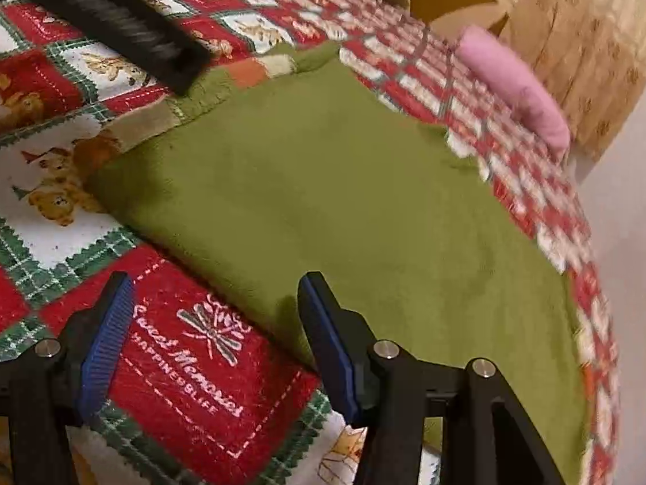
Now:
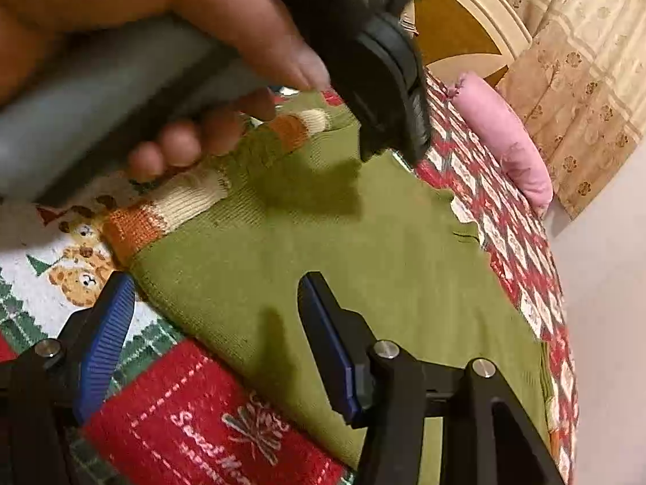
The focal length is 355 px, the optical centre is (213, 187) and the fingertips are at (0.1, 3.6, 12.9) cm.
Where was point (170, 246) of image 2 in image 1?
[128, 166]
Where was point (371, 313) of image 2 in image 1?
[359, 240]
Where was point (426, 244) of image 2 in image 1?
[419, 177]
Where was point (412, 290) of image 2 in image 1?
[405, 218]
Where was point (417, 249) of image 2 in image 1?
[409, 180]
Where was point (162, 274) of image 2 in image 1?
[122, 190]
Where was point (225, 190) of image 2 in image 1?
[178, 118]
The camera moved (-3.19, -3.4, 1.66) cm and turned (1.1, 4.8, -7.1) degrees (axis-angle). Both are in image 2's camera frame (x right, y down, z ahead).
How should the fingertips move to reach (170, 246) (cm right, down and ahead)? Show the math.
Same point in image 1: (128, 166)
Lens distortion: small
Without the rotation = (128, 166) rotated by (-1.1, -4.8, 7.1) degrees = (99, 160)
Disparity in y = 160 - 246 = -86 px
Pixels from centre = 160 - 187 = -27 px
Depth = (focal length * move down - pixels from centre * move ahead) / disparity = (355 * (-3.4) - (-27) * 1.66) / (-86) = (-1207 - (-44.82)) / (-86) = -1162.18 / (-86) = 13.5 cm
Right of the camera = (x - centre x) * depth / focal length = (170 - 213) * 13.5 / 355 = -1.6 cm
Down from the camera = (y - centre y) * depth / focal length = (246 - 187) * 13.5 / 355 = 2.2 cm
From the fingertips = (right, down, depth) - fingertips = (-1.6, 2.2, 13.5) - (0.1, 3.6, 12.9) = (-1.7, -1.4, 0.6) cm
Between the fingers? maybe
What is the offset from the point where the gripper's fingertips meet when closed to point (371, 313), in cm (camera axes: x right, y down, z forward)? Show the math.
Same point in image 1: (359, 240)
Lens distortion: too large to triangulate
Estimated depth ~ 15.2 cm
Right of the camera ~ 7.7 cm
Down from the camera ~ 6.1 cm
From the fingertips = (right, down, depth) - fingertips = (7.7, 6.1, 15.2) - (0.1, 3.6, 12.9) = (7.6, 2.5, 2.3) cm
Between the fingers? no
